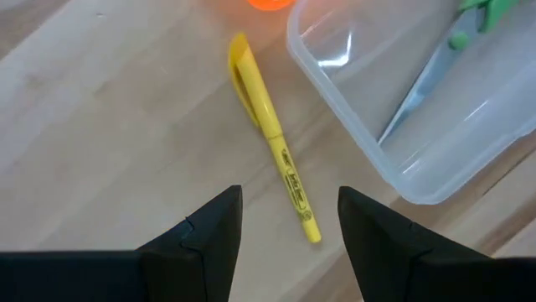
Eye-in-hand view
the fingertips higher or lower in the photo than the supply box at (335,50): Lower.
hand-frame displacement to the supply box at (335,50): Right: 3.1 centimetres; up: 5.8 centimetres; forward: 8.4 centimetres.
